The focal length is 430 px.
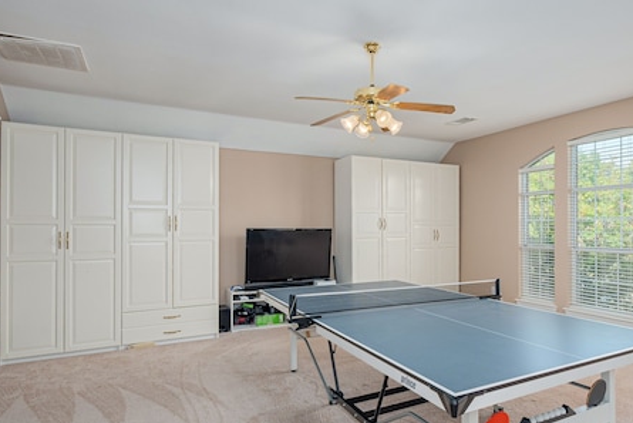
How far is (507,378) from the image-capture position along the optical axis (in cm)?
154

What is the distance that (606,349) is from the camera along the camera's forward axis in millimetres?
1818

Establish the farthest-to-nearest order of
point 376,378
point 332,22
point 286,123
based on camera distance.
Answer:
point 286,123 → point 376,378 → point 332,22

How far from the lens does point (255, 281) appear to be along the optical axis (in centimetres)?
559

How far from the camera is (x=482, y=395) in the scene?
145cm

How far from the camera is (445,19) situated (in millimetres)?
2826

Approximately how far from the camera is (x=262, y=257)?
18.4ft

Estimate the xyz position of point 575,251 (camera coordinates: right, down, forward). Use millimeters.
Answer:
(3154, 483, 4936)

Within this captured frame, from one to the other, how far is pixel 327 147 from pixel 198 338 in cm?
305

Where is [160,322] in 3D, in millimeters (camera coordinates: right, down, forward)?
(-1720, 1252, 5034)

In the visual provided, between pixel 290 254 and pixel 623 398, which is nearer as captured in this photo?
pixel 623 398

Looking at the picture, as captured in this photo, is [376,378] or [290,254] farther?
[290,254]

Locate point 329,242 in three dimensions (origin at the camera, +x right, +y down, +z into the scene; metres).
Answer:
(0.20, 0.44, 5.97)

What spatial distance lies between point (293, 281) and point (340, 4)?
3798 millimetres

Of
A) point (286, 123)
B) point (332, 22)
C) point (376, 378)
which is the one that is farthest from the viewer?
point (286, 123)

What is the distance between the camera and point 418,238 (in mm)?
6386

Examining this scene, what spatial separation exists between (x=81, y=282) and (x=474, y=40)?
4371mm

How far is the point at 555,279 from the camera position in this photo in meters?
5.11

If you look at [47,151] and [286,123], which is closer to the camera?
[47,151]

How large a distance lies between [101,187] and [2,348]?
1.76 m

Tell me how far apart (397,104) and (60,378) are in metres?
3.66

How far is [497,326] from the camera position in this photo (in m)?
2.32

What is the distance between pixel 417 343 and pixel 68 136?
425 cm
